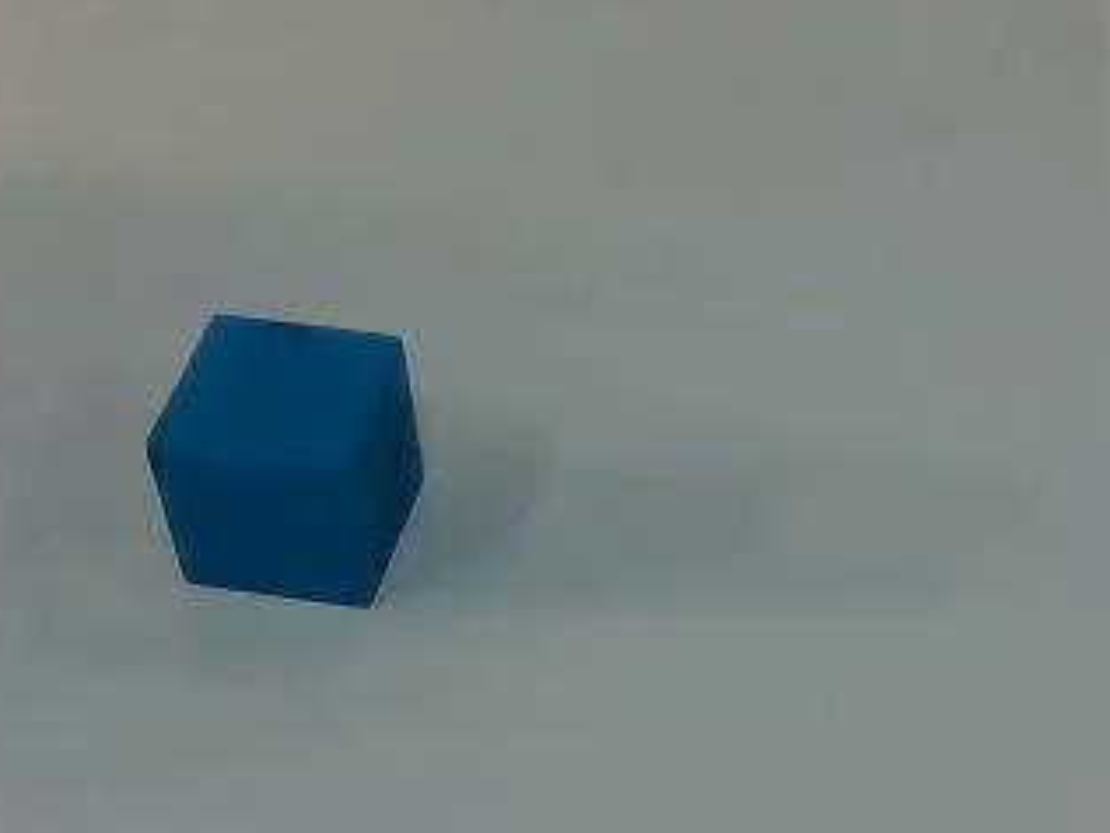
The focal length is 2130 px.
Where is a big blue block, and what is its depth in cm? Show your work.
Position in the image: (288, 470)
Opposite edges: (269, 588), (302, 327)
Apparent size = √((302 − 269)² + (588 − 327)²) = 263 px
Actual size ≈ 6.5 cm
Depth = focal length × actual size / apparent size = 2130 × 6.5 / 263 = 52.6 cm
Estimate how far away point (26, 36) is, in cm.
70.9
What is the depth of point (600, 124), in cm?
66.3
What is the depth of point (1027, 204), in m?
0.627
